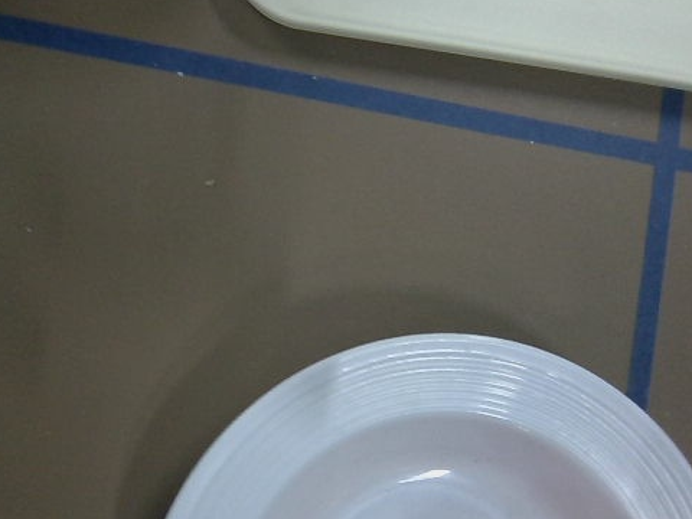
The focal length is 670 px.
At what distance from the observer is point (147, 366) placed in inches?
10.16

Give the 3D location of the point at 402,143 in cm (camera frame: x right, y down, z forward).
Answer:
(2.3, -4.8, 28.2)

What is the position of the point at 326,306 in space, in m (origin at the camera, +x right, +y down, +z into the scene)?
(-0.008, 0.019, 0.271)

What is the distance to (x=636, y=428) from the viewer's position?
0.248m

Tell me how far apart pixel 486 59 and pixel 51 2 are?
0.179m

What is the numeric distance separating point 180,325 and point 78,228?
0.056m

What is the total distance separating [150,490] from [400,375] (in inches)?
4.26

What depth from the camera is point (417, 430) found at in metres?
0.247

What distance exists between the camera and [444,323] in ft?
0.911

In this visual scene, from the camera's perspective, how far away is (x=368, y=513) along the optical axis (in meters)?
0.255

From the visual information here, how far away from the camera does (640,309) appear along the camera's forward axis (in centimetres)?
29.0

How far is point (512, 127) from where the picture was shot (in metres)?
0.289

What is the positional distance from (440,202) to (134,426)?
15.3 centimetres

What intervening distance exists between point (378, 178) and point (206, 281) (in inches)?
3.23

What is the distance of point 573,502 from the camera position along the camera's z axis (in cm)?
25.7

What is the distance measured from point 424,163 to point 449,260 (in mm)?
41

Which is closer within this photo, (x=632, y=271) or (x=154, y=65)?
(x=154, y=65)

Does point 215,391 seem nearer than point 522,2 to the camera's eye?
Yes

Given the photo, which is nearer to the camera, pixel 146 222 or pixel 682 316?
pixel 146 222

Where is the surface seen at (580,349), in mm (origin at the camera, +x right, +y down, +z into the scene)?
(98, 38, 285)

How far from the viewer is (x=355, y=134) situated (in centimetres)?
27.9
